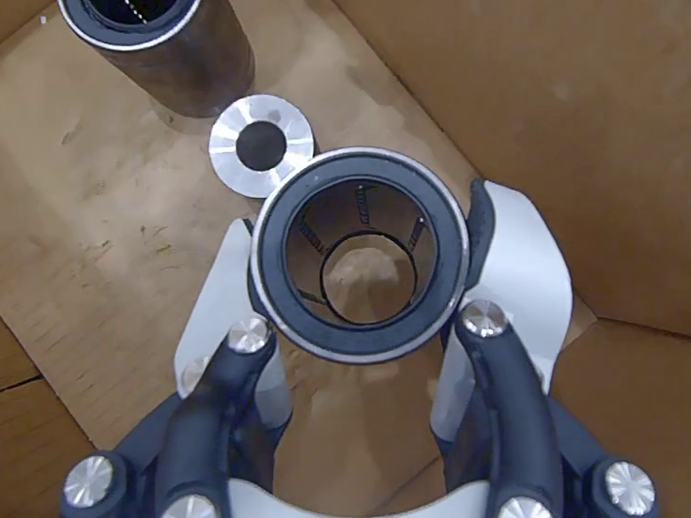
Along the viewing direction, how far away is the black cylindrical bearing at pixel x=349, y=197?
111 mm
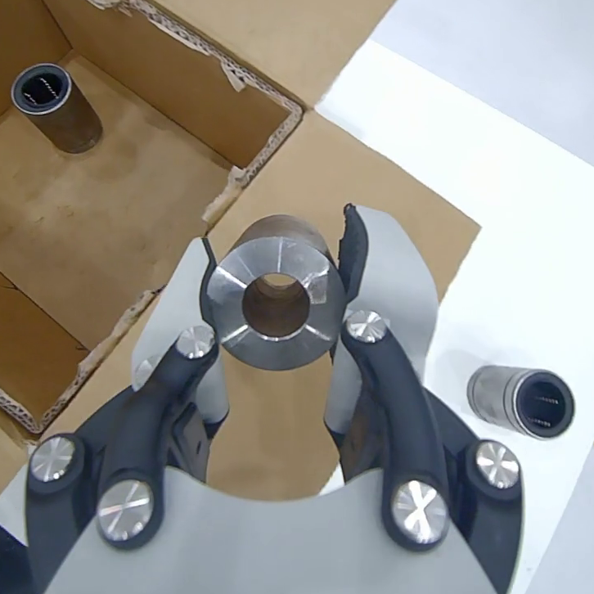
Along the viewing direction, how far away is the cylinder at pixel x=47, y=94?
347 mm
